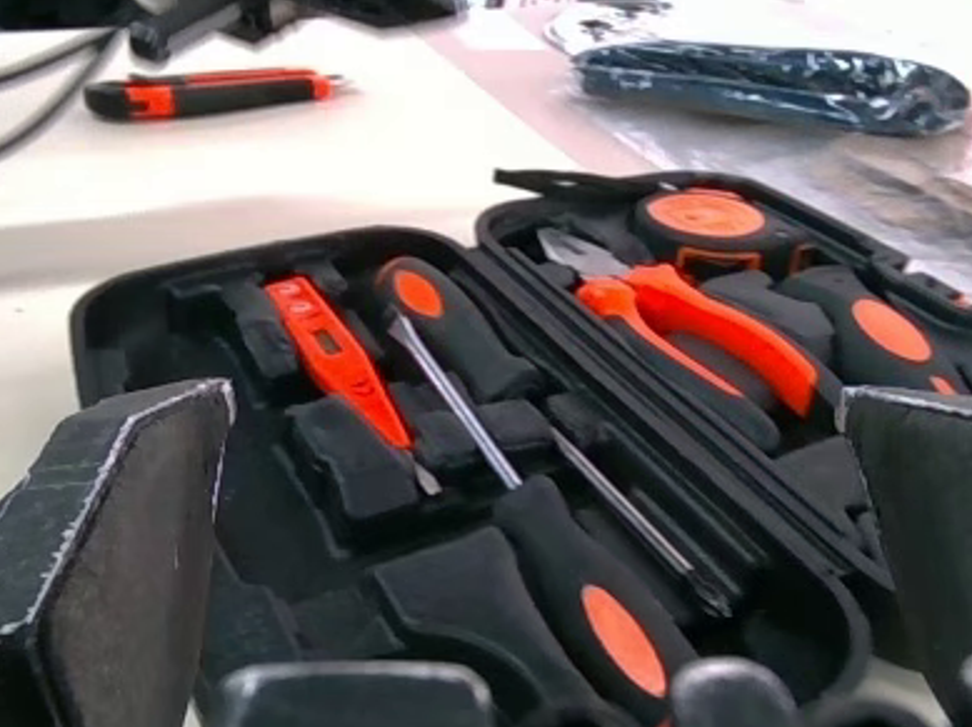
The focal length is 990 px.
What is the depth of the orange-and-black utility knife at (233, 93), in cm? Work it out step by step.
Physical size ≈ 15.5 cm
Edge pixels: (86, 101), (343, 88)
Size in the image = √((343 − 86)² + (101 − 88)²) = 257 px
Depth = focal length × physical size ÷ size in the image = 990 × 15.5 ÷ 257 = 59.7 cm
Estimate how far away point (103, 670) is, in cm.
6.6
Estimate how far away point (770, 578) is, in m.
0.24
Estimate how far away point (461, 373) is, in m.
0.31
